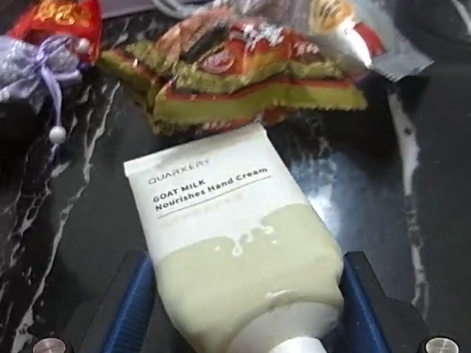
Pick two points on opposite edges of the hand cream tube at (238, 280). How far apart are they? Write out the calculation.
Real span ≈ 4.7 cm
Endpoints: (162, 302), (340, 251)
Span in pixels = √((340 − 162)² + (302 − 251)²) = 185 px
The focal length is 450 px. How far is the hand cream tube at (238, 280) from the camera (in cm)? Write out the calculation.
Distance from the camera = focal length × real span ÷ span in pixels = 450 × 4.7 ÷ 185 = 11.4 cm
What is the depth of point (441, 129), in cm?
18.5
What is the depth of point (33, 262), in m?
0.16
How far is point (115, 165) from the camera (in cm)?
19.0
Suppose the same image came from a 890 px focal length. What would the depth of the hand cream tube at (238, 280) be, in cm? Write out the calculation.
Distance from the camera = focal length × real span ÷ span in pixels = 890 × 4.7 ÷ 185 = 22.6 cm
